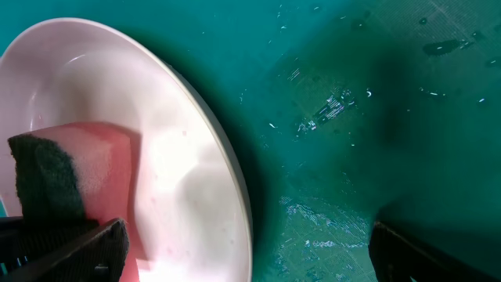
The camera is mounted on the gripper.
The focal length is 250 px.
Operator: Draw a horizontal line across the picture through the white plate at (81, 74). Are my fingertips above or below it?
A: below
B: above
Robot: A: below
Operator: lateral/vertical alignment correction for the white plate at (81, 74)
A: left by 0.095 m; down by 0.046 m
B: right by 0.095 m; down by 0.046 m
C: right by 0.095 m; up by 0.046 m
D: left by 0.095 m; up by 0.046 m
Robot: D: left by 0.095 m; up by 0.046 m
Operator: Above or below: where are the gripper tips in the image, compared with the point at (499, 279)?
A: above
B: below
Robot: A: above
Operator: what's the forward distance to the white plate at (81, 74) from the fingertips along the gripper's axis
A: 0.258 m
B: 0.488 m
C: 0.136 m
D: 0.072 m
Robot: D: 0.072 m
